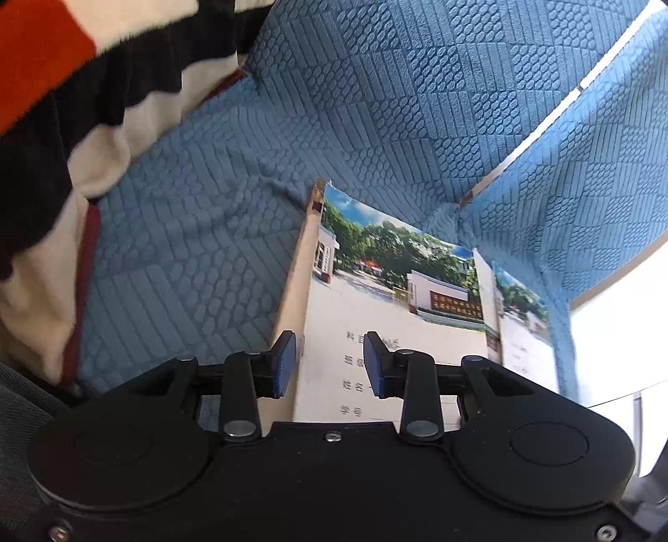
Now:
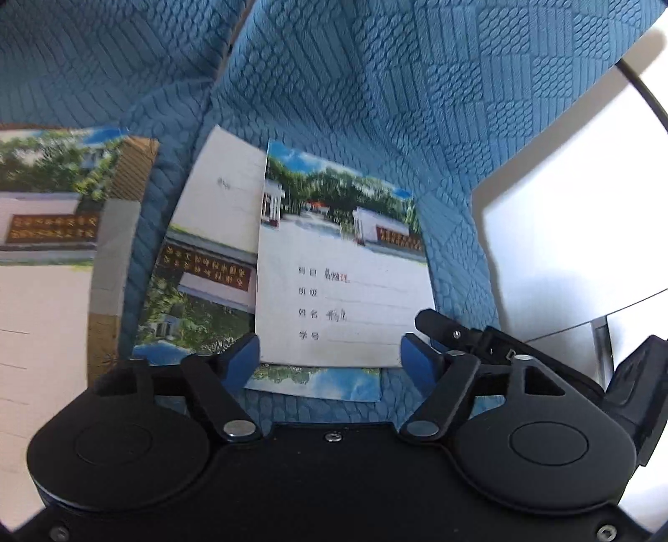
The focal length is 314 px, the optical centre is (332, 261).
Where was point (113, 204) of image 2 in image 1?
hidden
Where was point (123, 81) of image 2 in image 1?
[412, 190]
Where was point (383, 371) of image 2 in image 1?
hidden
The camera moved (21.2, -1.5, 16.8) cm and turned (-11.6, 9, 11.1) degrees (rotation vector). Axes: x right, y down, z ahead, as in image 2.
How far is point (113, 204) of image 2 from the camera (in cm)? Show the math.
Same point in image 1: hidden, so can't triangulate
Estimated depth ≈ 16.5 cm
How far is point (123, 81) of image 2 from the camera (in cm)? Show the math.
Same point in image 1: (412, 190)
Lens distortion: too large to triangulate
Estimated depth ≈ 20.6 cm
